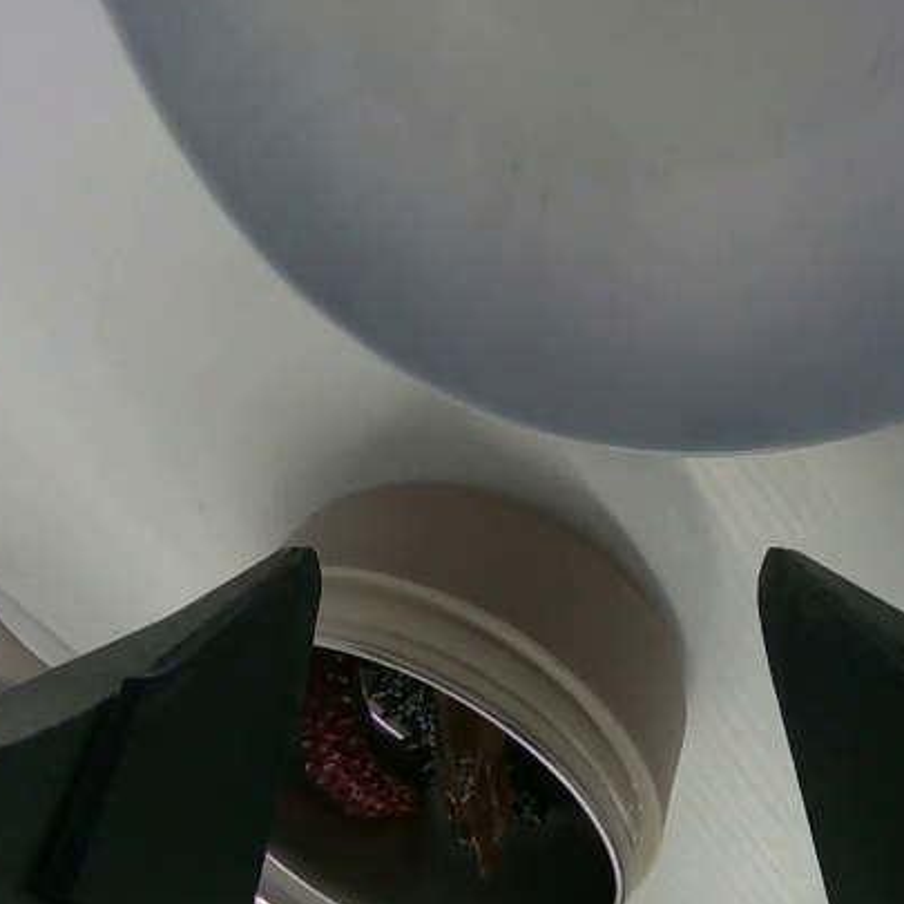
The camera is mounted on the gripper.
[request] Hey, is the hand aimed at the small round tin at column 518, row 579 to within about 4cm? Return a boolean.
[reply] True
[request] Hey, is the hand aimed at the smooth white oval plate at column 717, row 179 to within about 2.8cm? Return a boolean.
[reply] False
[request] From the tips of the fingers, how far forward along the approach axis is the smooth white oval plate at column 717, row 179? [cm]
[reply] Around 4.2cm.
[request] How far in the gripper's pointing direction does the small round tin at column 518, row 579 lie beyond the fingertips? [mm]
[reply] Around 16mm.
